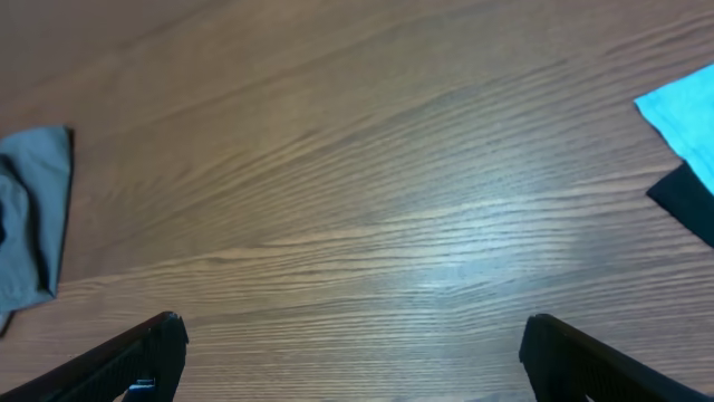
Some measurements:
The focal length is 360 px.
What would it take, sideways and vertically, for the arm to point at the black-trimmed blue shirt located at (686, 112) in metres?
Move 0.271 m right and 0.014 m up.
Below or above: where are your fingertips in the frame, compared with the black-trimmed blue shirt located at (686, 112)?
In the frame, the fingertips are below the black-trimmed blue shirt located at (686, 112).
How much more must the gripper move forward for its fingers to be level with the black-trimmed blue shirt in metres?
0.227 m forward.
